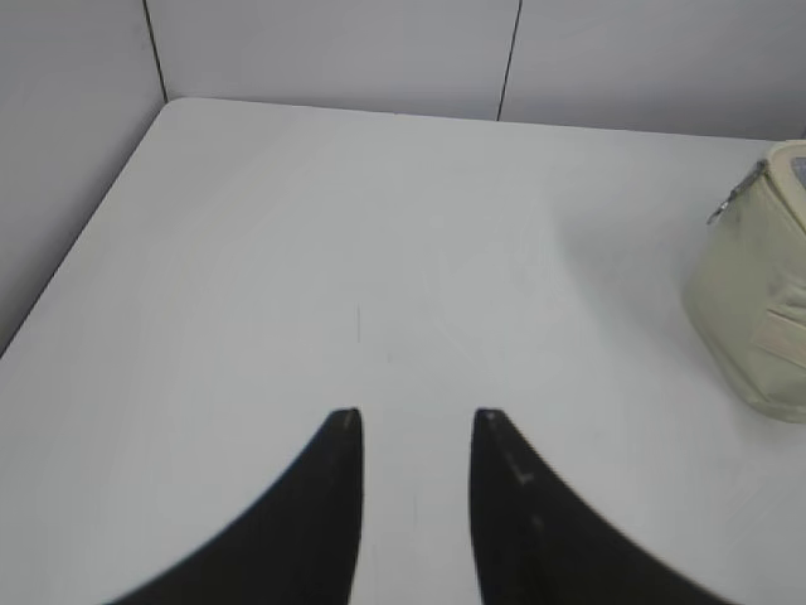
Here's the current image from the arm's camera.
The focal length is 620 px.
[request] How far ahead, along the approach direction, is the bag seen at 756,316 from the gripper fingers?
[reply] approx. 11 inches
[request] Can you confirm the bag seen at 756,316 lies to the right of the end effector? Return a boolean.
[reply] true
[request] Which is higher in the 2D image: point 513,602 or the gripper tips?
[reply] the gripper tips
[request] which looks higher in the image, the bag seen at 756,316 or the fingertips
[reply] the bag seen at 756,316
